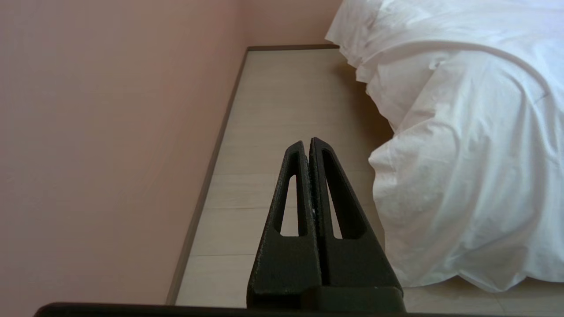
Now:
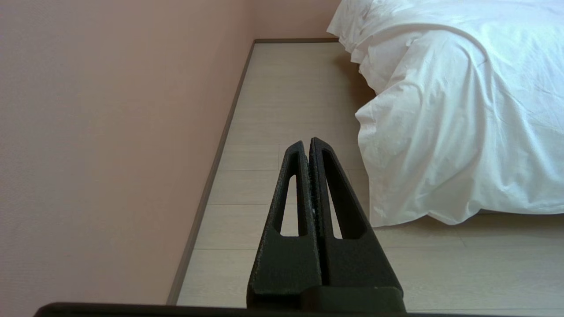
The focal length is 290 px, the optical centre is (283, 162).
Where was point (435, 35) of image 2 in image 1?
[471, 58]
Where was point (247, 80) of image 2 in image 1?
[240, 94]
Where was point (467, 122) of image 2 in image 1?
[519, 176]
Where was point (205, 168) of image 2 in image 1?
[187, 211]
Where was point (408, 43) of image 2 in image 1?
[431, 65]
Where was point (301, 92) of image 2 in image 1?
[298, 107]
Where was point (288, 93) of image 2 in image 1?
[285, 109]
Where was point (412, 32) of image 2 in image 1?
[436, 52]
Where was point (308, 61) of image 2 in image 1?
[305, 70]
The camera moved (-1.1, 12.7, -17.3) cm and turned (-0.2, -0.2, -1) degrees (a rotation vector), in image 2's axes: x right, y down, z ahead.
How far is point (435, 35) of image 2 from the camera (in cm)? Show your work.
Match in image 1: (471, 58)
Lens distortion: small
Without the rotation = (471, 58) rotated by (0.2, 0.2, 1) degrees = (474, 60)
Disparity in x = 474 - 435 = 39 px
Pixels from centre = 474 - 283 = 191 px
Depth = (focal length * move right - pixels from centre * move ahead) / disparity = (290 * (-1.1) - 191 * (-17.3)) / 39 = (-319 - (-3304.3)) / 39 = 2985.3 / 39 = 76.5 cm
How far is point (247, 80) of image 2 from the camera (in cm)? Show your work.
Match in image 1: (240, 94)
Lens distortion: small
Without the rotation = (240, 94) rotated by (0.2, 0.2, 1) degrees = (242, 92)
Disparity in y = 92 - 80 = 12 px
Pixels from centre = 92 - 162 = -70 px
Depth = (focal length * move down - pixels from centre * move ahead) / disparity = (290 * 12.7 - (-70) * (-17.3)) / 12 = (3683 - 1211) / 12 = 2472 / 12 = 206.0 cm
